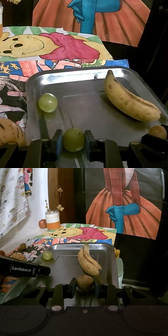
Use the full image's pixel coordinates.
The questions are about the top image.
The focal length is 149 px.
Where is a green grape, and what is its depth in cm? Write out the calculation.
Position in the image: (48, 102)
Endpoints: (39, 97), (56, 108)
Apparent size = √((56 - 39)² + (108 - 97)²) = 20 px
True size ≈ 2.6 cm
Distance = focal length · true size / apparent size = 149 · 2.6 / 20 = 19.4 cm
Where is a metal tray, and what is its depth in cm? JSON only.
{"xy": [131, 73], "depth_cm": 27.2}
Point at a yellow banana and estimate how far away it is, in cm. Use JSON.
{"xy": [129, 99], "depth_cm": 19.9}
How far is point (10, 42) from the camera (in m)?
0.367
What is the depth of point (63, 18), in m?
0.643
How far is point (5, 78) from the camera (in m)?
0.240
